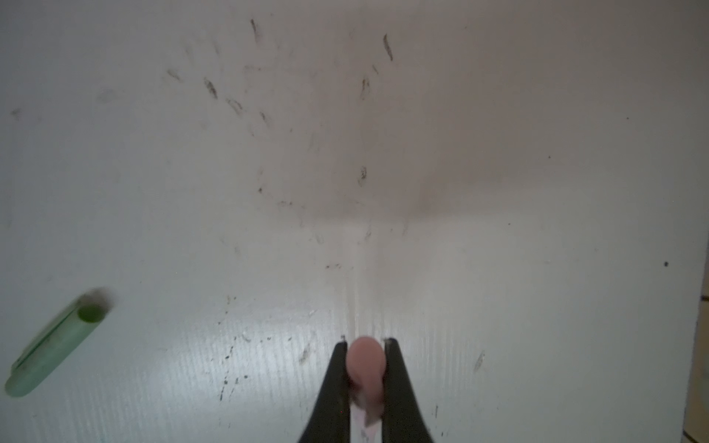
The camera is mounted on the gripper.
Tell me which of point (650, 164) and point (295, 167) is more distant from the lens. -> I'd go with point (650, 164).
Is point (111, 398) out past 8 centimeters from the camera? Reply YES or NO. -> YES
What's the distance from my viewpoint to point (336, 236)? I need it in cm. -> Roughly 15.3 centimeters from the viewpoint.
